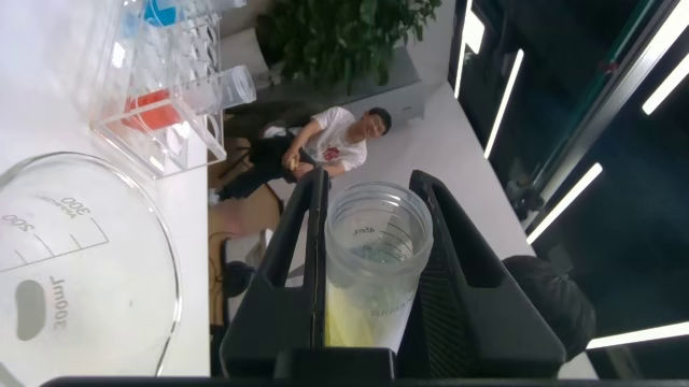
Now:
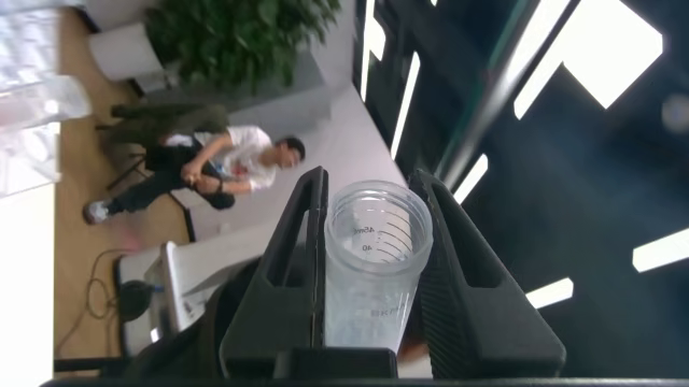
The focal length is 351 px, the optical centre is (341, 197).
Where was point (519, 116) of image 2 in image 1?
[647, 113]
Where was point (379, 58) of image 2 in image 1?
[476, 53]
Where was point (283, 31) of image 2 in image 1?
[382, 30]
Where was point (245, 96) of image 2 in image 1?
[341, 94]
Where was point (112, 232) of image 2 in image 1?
[220, 216]
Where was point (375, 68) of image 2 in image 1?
[471, 63]
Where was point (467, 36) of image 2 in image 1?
[586, 24]
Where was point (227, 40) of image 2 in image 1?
[328, 40]
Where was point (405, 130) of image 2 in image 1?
[501, 129]
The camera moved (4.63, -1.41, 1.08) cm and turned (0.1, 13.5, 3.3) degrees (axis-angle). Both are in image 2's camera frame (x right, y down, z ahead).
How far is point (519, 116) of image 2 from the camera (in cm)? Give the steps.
Same point in image 1: (647, 113)
Lens distortion: small
Without the rotation = (647, 113) rotated by (-0.1, -13.5, -3.3) degrees = (520, 113)
Disparity in y = 113 − 116 = -3 px, too small to triangulate
Depth by eye ≈ 364.9 cm
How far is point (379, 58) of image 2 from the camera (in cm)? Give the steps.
Same point in image 1: (476, 53)
Lens distortion: small
Without the rotation = (476, 53) rotated by (-0.1, -13.5, -3.3) degrees = (380, 57)
Disparity in x = 380 − 379 = 1 px, too small to triangulate
Depth by eye ≈ 524.7 cm
